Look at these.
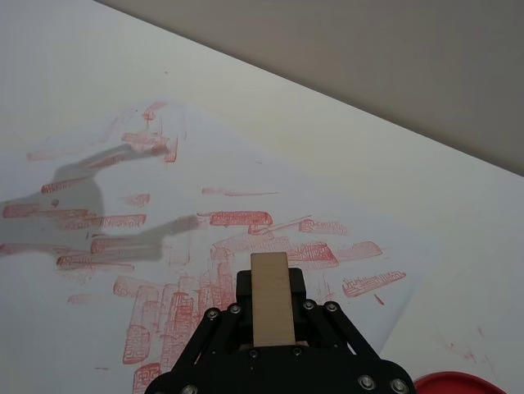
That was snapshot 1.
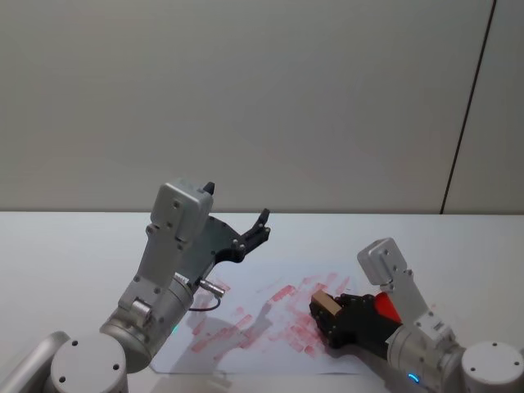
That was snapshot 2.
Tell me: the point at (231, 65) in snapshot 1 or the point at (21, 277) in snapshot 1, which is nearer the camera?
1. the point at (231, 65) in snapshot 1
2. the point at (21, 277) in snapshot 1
2
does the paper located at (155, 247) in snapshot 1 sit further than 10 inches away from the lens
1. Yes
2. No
2
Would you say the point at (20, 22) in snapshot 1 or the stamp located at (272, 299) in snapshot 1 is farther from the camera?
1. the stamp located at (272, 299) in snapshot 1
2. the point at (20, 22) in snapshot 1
2
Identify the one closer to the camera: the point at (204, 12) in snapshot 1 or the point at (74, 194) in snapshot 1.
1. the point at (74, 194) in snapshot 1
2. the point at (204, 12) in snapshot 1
1
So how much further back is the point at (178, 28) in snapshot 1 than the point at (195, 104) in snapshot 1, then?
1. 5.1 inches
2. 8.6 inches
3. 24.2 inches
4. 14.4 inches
1
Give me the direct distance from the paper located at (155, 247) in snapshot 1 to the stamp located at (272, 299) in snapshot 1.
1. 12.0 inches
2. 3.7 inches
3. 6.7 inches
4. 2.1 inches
2
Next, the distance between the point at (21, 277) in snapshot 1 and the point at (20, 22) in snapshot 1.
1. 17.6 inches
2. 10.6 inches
1
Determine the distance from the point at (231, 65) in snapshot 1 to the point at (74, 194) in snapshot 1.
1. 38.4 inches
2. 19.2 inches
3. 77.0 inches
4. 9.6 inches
4
